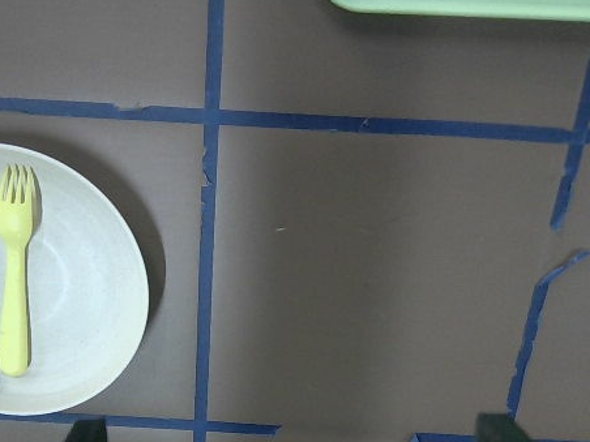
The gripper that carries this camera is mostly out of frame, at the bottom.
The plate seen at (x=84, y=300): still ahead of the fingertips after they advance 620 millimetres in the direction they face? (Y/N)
N
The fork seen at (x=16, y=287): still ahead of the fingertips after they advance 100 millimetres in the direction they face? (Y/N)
Y
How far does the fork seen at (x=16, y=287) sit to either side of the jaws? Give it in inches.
Close to 7.1 inches left.
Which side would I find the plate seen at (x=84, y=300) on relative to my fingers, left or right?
The plate seen at (x=84, y=300)? left.
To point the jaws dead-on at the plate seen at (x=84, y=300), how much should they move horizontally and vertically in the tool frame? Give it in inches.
The gripper should go 5.4 inches left and 1.3 inches down.
